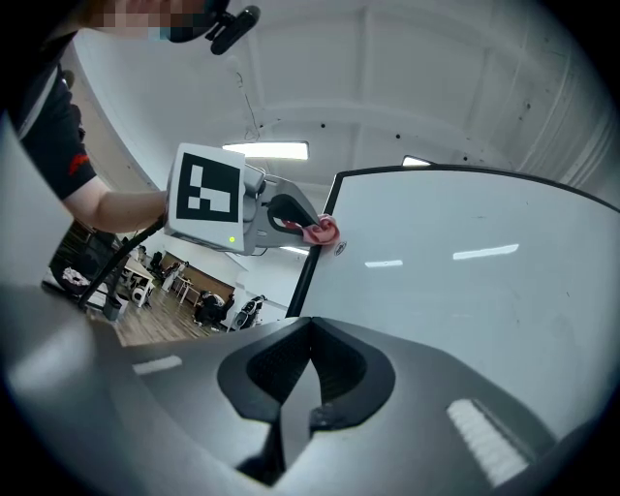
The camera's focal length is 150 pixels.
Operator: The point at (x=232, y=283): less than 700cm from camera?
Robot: Yep
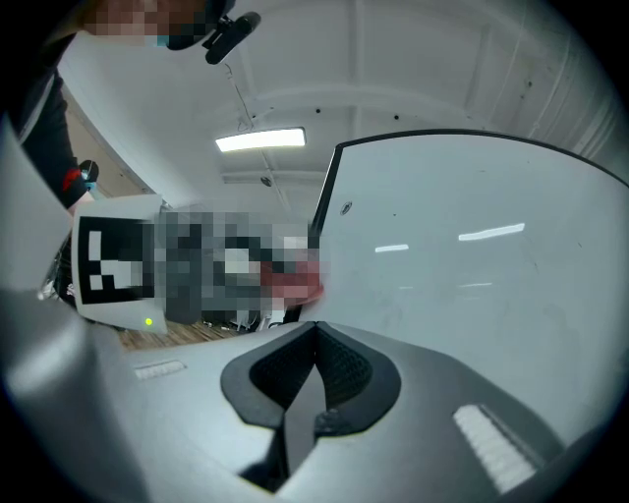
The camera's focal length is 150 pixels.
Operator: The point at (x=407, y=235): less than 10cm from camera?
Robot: Nope
